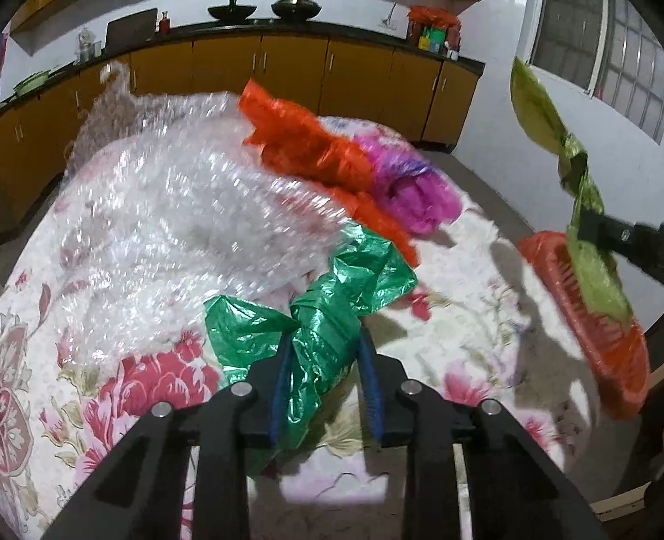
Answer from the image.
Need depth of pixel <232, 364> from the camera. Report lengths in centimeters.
11.3cm
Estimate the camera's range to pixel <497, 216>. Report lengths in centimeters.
136.6cm
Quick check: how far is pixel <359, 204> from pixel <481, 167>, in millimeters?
2015mm
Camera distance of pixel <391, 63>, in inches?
51.1in
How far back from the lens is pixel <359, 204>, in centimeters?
17.5cm
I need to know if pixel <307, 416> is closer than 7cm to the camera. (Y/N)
N
